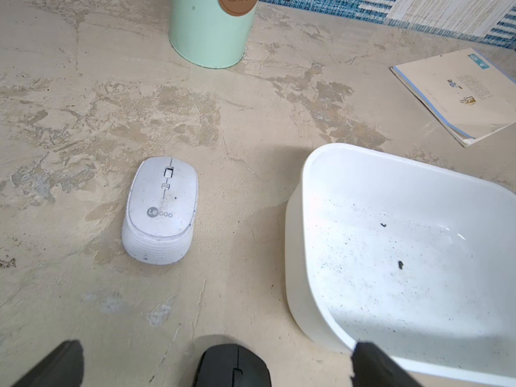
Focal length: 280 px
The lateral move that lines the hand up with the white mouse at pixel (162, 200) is 1.9 in left.
